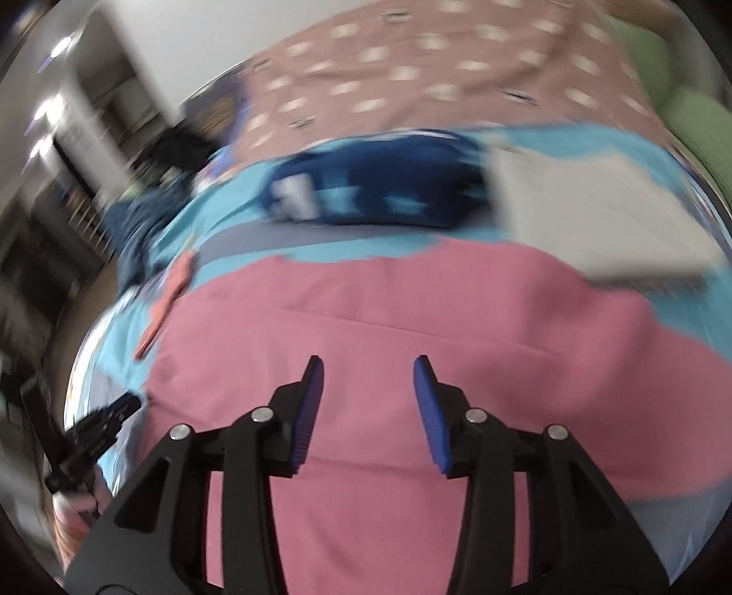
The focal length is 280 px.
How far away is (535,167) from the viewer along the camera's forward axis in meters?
0.235

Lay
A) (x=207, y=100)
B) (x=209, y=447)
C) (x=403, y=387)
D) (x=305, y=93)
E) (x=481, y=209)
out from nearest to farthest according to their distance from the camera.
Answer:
1. (x=209, y=447)
2. (x=403, y=387)
3. (x=481, y=209)
4. (x=305, y=93)
5. (x=207, y=100)

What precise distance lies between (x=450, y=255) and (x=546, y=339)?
0.335 ft

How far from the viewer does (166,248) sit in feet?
2.307

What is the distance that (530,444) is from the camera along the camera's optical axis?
63 mm

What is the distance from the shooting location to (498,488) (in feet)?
0.152

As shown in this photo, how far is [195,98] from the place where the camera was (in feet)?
3.191

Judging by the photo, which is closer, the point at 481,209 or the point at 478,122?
the point at 481,209

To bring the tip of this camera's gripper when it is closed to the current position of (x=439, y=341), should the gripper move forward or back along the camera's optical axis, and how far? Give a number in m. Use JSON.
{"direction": "forward", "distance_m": 0.053}

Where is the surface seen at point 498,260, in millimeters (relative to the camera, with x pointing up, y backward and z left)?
(20, -180, -91)

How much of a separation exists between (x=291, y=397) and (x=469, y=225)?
8.81 inches

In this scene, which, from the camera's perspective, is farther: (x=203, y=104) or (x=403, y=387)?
(x=203, y=104)

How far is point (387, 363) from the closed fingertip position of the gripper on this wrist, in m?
0.060

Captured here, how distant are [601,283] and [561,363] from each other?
0.070 m

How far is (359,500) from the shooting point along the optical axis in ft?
0.441

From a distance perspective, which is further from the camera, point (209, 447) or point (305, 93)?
point (305, 93)

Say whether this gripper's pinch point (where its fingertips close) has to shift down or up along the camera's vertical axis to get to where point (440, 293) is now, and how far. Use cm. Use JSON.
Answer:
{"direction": "up", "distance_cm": 3.3}

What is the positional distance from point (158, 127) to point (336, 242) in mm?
3995

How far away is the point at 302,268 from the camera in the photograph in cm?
27.6

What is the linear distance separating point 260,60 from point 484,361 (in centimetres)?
131.4

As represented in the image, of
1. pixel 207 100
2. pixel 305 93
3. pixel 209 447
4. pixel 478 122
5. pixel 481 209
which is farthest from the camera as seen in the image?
pixel 207 100

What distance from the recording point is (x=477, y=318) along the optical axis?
0.585 ft

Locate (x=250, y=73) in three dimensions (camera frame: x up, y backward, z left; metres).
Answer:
(0.916, -0.855, 0.494)

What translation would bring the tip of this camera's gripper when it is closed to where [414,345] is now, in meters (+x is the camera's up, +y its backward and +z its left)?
(-0.002, -0.058, -0.031)

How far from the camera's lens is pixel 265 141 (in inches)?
29.82

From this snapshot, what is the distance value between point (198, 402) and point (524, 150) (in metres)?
0.472

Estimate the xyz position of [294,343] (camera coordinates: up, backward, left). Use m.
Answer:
(-0.044, -0.222, 0.059)
